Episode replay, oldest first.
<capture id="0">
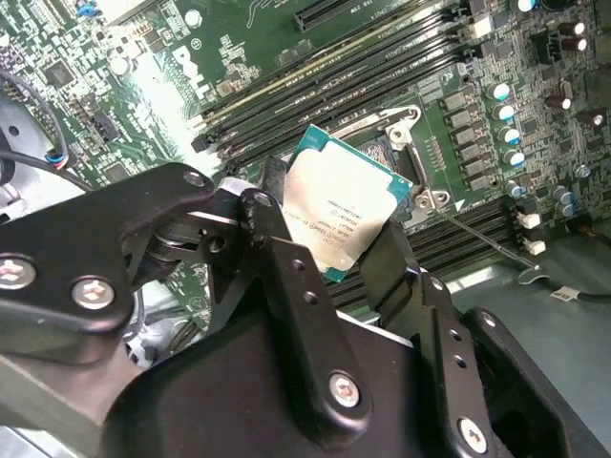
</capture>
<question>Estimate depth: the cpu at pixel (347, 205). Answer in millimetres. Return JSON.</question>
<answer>{"estimate_mm": 143}</answer>
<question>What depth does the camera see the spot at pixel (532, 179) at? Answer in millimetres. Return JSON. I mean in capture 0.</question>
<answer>{"estimate_mm": 229}</answer>
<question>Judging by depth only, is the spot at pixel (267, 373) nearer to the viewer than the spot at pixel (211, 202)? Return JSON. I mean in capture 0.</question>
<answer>{"estimate": true}</answer>
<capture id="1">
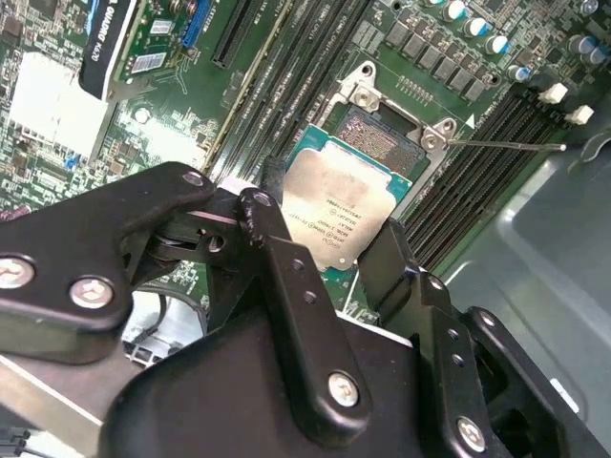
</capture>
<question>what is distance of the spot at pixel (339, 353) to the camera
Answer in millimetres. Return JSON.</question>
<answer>{"estimate_mm": 68}</answer>
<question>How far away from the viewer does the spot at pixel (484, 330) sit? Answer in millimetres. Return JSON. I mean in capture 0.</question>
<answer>{"estimate_mm": 108}</answer>
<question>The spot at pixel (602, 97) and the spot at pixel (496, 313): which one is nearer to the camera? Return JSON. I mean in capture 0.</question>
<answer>{"estimate": "spot at pixel (602, 97)"}</answer>
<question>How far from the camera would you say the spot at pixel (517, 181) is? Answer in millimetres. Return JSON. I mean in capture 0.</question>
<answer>{"estimate_mm": 230}</answer>
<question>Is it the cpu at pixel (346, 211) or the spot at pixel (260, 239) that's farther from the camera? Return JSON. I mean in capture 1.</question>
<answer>{"estimate": "cpu at pixel (346, 211)"}</answer>
